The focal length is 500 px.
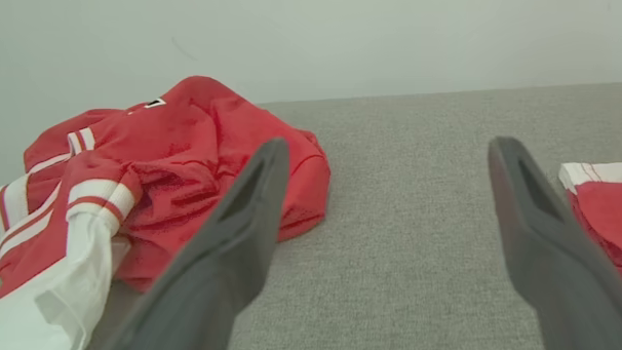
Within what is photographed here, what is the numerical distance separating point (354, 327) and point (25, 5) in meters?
0.66

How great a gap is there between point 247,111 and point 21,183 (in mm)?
165

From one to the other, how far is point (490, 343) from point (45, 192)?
1.037 ft

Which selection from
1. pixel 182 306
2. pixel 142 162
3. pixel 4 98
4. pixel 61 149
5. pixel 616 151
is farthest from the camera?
pixel 4 98

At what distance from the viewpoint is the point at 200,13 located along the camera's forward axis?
652 mm

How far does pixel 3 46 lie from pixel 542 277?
2.674 feet

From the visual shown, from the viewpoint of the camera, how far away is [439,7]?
23.43 inches

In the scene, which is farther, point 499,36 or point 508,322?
point 499,36

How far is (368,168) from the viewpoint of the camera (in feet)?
1.20

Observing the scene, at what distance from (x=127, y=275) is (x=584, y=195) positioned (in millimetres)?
264

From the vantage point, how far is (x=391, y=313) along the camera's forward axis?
10.09 inches

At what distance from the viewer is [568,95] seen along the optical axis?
0.42 meters

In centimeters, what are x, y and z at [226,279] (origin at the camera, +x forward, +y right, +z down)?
(8.3, -1.3, 1.6)

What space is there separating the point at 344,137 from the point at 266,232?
0.33 metres

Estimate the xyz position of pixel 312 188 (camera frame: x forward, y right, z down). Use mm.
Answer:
(314, 1, 8)

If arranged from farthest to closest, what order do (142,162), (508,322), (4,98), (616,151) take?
(4,98)
(616,151)
(142,162)
(508,322)

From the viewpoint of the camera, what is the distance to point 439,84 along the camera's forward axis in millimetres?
645

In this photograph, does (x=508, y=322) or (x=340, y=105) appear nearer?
(x=508, y=322)

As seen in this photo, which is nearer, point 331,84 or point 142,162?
point 142,162

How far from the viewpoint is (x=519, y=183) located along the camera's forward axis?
0.09 meters

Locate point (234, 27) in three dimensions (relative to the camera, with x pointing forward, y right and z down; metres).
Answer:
(0.654, -0.098, -0.192)

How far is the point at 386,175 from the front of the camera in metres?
0.35

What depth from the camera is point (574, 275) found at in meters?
0.07
